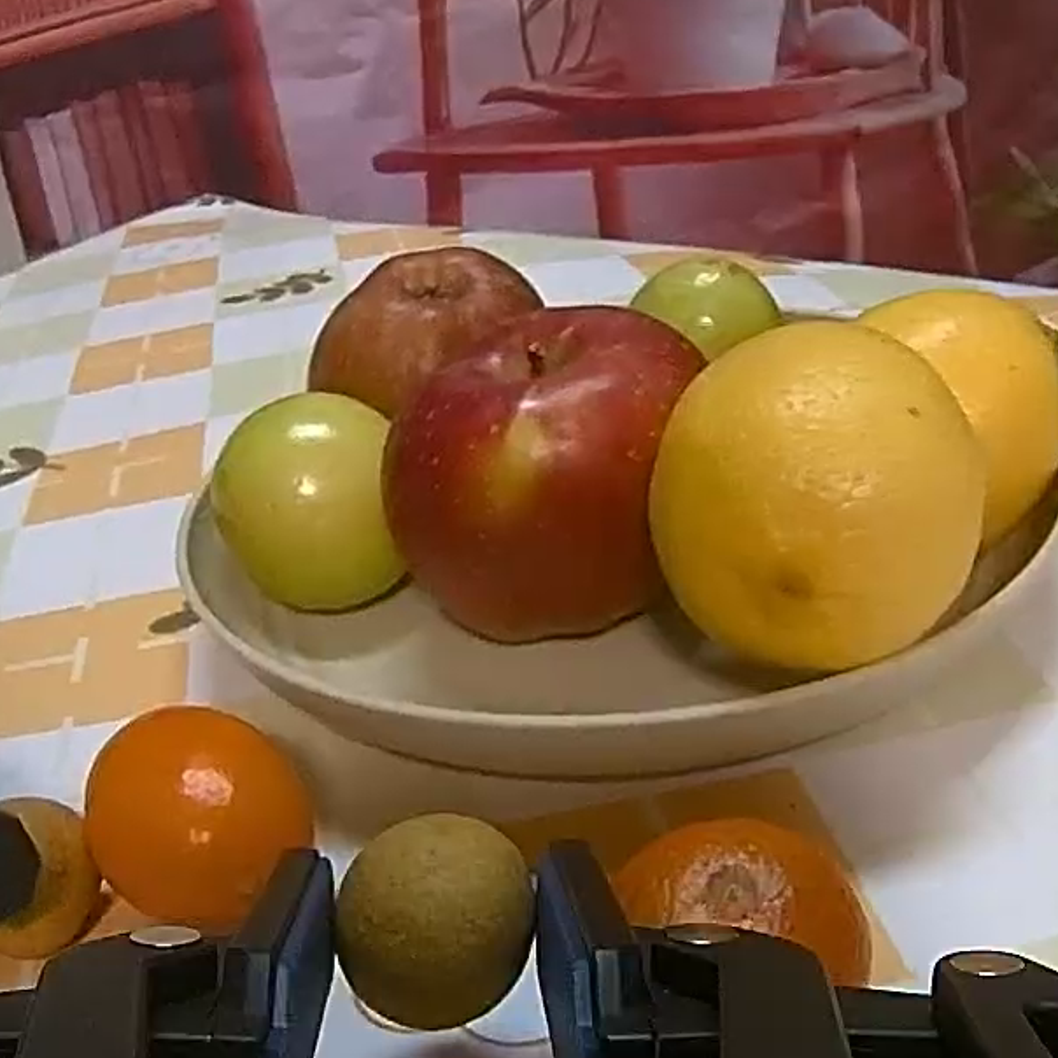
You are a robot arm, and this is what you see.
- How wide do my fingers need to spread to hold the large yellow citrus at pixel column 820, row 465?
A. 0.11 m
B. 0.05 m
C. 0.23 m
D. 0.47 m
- B. 0.05 m
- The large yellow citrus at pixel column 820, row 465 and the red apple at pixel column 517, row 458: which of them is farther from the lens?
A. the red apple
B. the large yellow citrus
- A. the red apple
